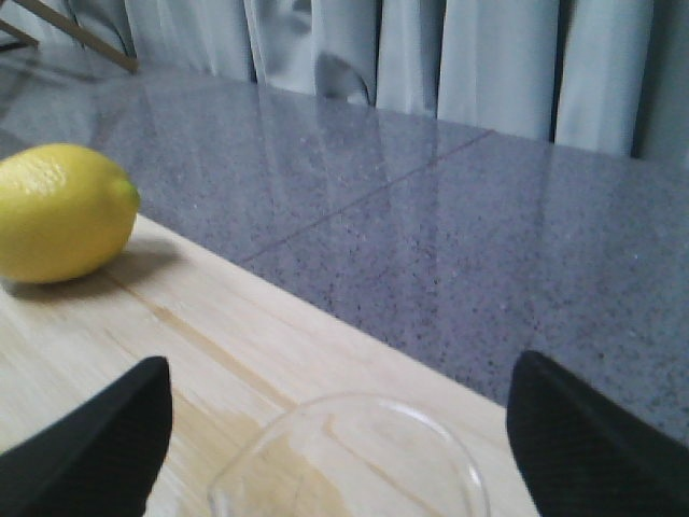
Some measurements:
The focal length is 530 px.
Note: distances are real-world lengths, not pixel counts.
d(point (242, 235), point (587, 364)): 22.1 centimetres
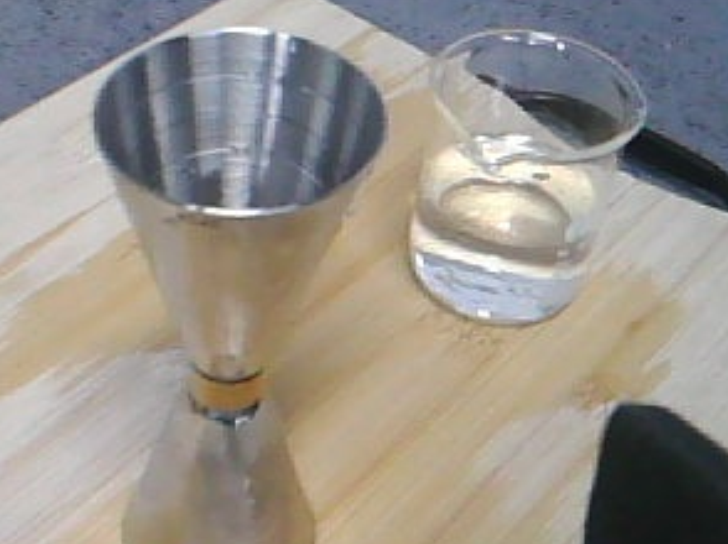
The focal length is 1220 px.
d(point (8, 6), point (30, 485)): 22.1 centimetres
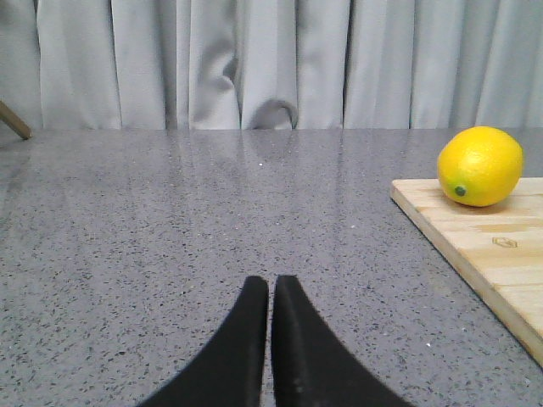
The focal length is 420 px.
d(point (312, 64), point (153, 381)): 60.4 centimetres
